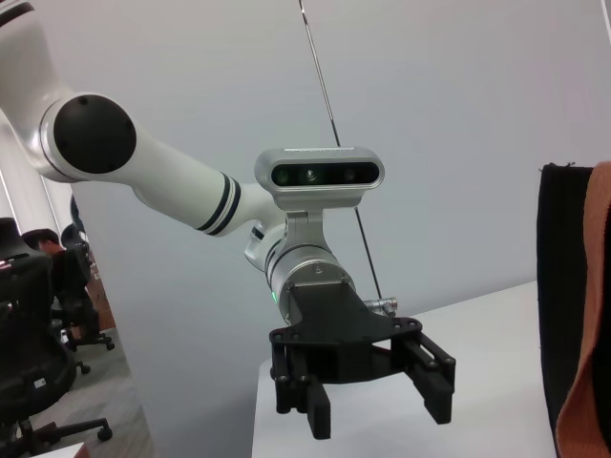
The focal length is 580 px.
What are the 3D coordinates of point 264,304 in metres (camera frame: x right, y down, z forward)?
(-0.067, 0.106, 0.824)

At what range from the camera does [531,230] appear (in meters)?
0.828

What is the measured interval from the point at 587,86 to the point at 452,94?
18.6 centimetres

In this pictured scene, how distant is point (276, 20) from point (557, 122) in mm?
412

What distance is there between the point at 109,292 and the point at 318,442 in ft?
1.422

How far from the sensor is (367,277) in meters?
0.828

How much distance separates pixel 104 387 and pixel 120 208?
2.259 m

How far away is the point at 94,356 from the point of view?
3502 mm

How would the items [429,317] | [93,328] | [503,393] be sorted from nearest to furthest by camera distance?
[503,393] < [429,317] < [93,328]

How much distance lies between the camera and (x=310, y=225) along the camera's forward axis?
1.511 ft

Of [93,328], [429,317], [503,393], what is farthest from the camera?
[93,328]

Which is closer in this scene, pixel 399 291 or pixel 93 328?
pixel 399 291

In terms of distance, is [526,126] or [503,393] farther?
[526,126]

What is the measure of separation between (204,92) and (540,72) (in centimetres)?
46.2

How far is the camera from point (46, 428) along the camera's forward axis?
2.186 metres

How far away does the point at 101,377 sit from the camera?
2.987m

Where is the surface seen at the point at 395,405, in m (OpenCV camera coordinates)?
(0.078, 0.162, 0.538)

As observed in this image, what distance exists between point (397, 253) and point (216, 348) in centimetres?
29.3

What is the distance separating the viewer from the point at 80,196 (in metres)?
0.798

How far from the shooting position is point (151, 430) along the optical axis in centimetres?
84.4

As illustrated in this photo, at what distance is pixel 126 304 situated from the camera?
0.815m

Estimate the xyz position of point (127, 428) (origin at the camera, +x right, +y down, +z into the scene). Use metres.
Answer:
(-0.685, 0.739, 2.170)
